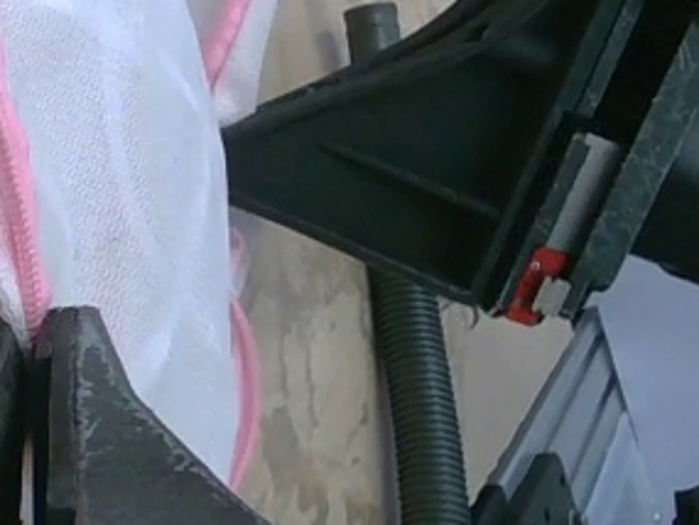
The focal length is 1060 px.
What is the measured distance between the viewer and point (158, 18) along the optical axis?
7.76 inches

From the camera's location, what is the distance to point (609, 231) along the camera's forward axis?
264 millimetres

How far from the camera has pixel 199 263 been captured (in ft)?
0.644

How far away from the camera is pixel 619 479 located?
2.362ft

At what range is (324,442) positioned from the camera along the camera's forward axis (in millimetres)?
384

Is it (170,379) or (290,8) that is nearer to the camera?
(170,379)

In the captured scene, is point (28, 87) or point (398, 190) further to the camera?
point (398, 190)

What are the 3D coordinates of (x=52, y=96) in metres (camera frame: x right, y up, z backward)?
(-0.046, 0.026, -0.158)

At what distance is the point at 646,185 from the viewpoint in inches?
10.28

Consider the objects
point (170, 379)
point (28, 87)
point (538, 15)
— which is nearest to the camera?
point (28, 87)

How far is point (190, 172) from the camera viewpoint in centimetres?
19.8

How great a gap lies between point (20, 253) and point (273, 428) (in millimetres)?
220

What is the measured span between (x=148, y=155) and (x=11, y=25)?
0.042m

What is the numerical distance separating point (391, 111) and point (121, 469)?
0.631 ft

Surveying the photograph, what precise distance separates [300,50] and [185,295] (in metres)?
0.265

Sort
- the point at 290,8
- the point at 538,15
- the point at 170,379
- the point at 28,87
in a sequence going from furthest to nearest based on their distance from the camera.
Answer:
1. the point at 290,8
2. the point at 538,15
3. the point at 170,379
4. the point at 28,87

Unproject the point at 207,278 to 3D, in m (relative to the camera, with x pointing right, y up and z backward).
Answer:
(-0.027, -0.003, -0.199)

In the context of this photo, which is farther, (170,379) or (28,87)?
(170,379)

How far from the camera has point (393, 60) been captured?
0.910ft

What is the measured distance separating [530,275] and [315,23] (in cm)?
22.4

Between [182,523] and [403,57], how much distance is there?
248 mm

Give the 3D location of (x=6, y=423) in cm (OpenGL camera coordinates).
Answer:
(-3.3, -1.6, -9.9)

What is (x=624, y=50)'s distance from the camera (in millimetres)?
270
